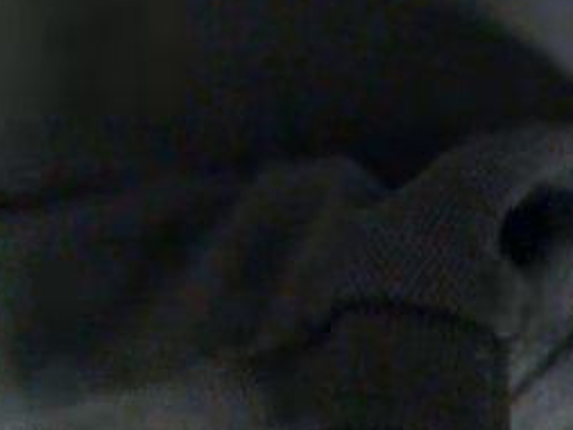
Compute the depth of the point at (57, 71) in camera coordinates. (Unit: inches) No need to be exact. Write numbers in words.

five inches

Compute the depth of the point at (297, 3) in camera coordinates. (Unit: inches) No need to be exact. Write numbers in words.

five inches

Compute the depth of the fabric near (397, 358) in camera coordinates. (Unit: inches) No need to be exact. Write numbers in words.

four inches

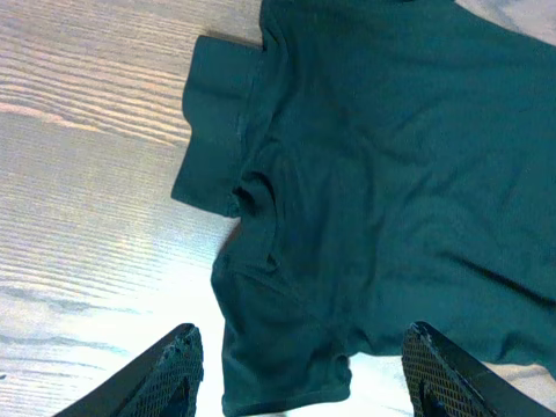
Compute the depth of the T-shirt near (428, 173) in camera coordinates. (Unit: inches) No need to be exact. Write numbers in words.

seventeen inches

Compute the depth of the point at (140, 315) in camera coordinates. (Unit: inches) No need to be exact. Write numbers in words.

seventeen inches

Compute the depth of the point at (348, 51) in camera coordinates. (Unit: inches) No need to be exact. Write numbers in words.

seventeen inches

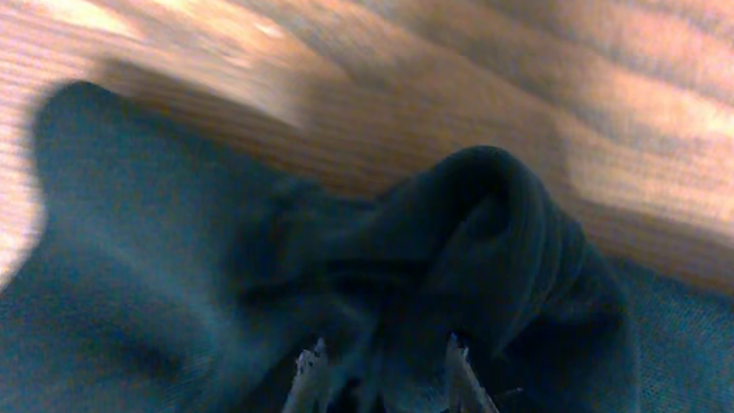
Compute the depth of the black fabric near (488, 232) in camera coordinates. (Unit: inches) No need to be exact. Write numbers in words.

four inches

Compute the depth of the point at (272, 220) in camera coordinates. (Unit: inches) No need to be exact. Write numbers in words.

five inches

Compute the depth of the point at (385, 194) in camera coordinates. (Unit: inches) No need to be exact. Write numbers in words.

five inches

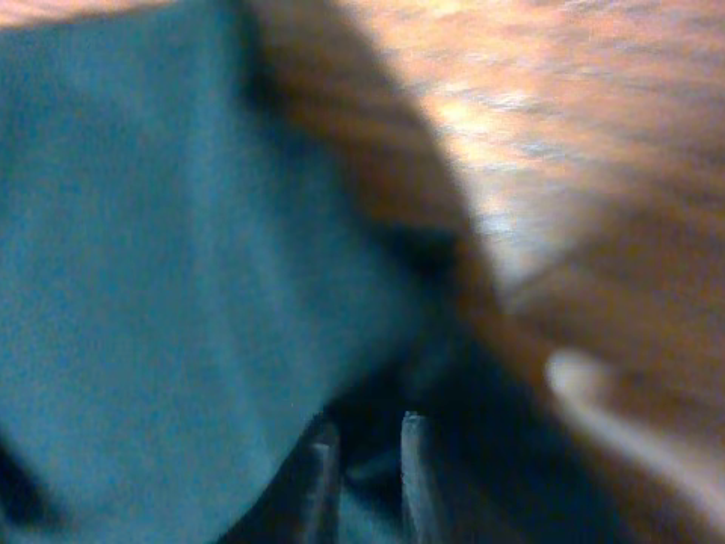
Compute the depth of the point at (35, 461) in camera coordinates. (Unit: inches) No need to be exact. Write numbers in words.

eight inches

Compute the depth of the shirt near (115, 257) in camera coordinates. (Unit: inches) No need to be exact. Write numbers in words.

six inches

Compute the depth of the point at (533, 389) in camera coordinates. (Unit: inches) No need to be exact. Write numbers in words.

four inches

